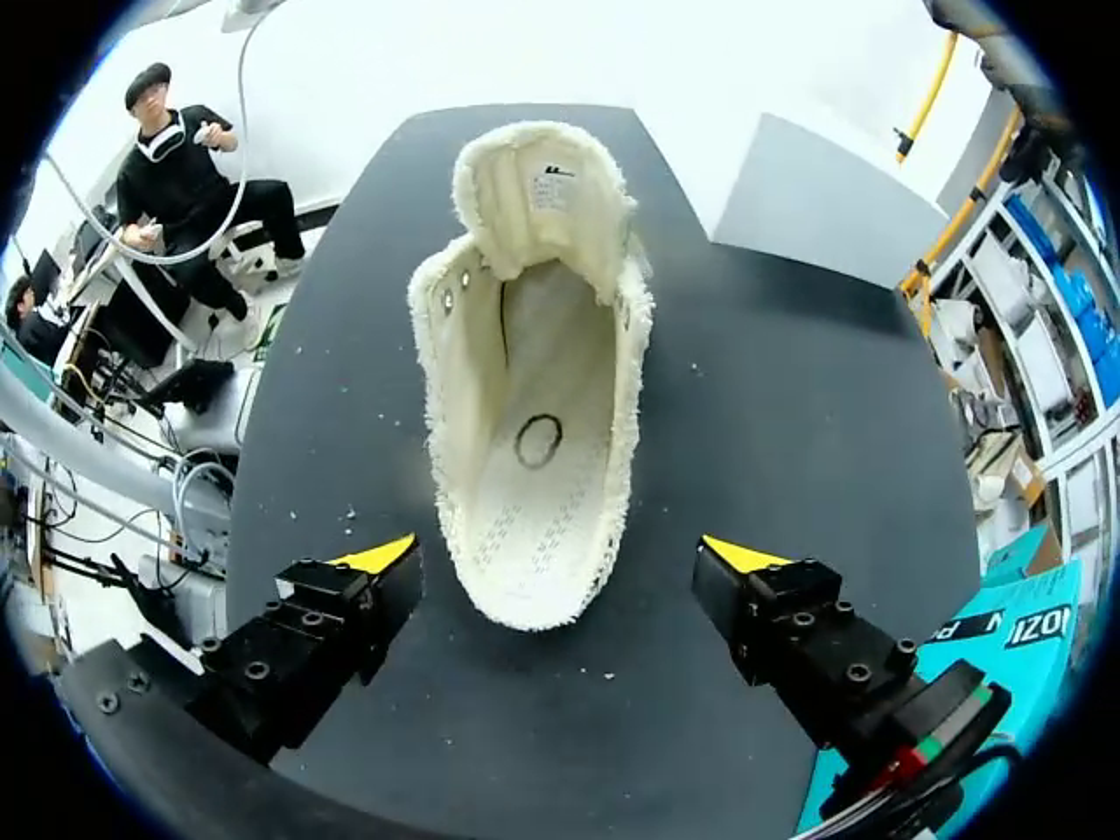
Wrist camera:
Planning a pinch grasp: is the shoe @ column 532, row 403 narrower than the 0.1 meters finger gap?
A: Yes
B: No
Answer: A
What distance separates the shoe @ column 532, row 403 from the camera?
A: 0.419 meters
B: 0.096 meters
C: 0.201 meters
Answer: C
